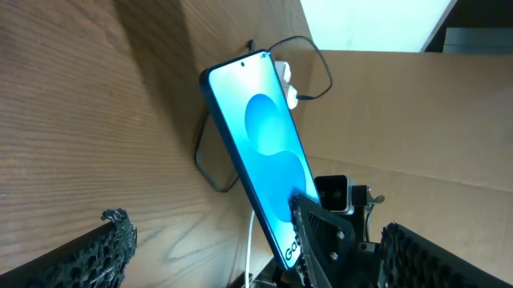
Question: depth of the phone
(in centimeters) Leave out the unit.
Answer: 17.9

Question: how long is the phone actually, not in the image
(in centimeters) Leave out the unit.
Answer: 15.7

